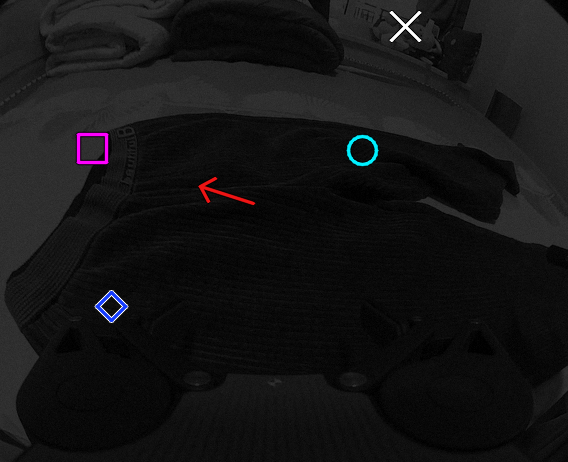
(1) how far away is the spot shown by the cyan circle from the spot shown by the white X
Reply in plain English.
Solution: About 143.1cm.
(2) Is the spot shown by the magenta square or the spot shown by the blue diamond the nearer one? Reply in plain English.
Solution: Going with the spot shown by the blue diamond.
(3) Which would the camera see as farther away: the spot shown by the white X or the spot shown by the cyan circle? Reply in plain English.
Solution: The spot shown by the white X is more distant.
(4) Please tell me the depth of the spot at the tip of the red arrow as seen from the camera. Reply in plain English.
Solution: It's 26.4cm away.
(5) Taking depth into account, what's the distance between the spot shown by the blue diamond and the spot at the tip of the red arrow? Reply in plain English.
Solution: It's about 15.3cm.
